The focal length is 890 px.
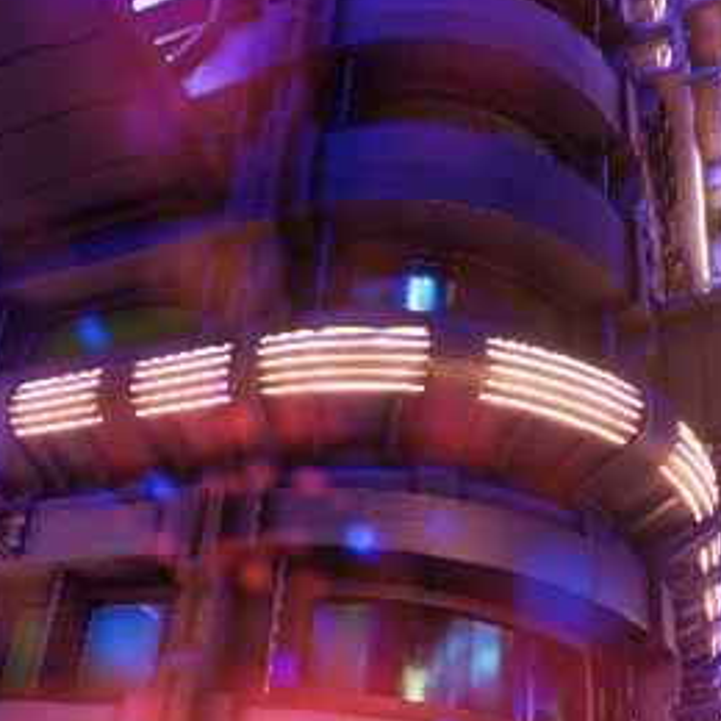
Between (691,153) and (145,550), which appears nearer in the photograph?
(145,550)

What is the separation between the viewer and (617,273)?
1258 centimetres

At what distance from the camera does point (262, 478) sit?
9.39 metres

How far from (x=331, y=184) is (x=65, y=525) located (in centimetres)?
543

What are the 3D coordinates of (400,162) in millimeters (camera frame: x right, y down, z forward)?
(420, -2385, 11886)

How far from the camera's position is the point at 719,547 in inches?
480

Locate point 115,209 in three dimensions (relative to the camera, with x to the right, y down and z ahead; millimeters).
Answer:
(-3579, -2105, 12937)

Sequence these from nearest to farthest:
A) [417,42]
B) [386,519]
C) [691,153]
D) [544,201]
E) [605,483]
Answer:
[386,519], [605,483], [544,201], [417,42], [691,153]

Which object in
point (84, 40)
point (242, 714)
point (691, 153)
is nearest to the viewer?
point (242, 714)

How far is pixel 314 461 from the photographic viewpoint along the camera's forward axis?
986 centimetres

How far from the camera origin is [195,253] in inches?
487

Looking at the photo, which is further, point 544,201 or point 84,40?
point 544,201

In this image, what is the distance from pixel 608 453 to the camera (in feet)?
32.9

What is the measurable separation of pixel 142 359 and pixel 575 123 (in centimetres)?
748

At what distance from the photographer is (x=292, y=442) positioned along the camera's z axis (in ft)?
32.7

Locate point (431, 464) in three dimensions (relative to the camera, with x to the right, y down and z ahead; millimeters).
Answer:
(718, 1161, 9627)

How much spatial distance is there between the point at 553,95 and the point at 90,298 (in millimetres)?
7241

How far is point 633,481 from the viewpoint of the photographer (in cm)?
1022

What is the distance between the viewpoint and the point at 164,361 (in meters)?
10.2

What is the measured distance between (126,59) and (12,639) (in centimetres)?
707

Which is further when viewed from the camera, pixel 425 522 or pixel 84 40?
pixel 84 40

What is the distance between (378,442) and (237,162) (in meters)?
4.90

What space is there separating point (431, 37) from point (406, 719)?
365 inches
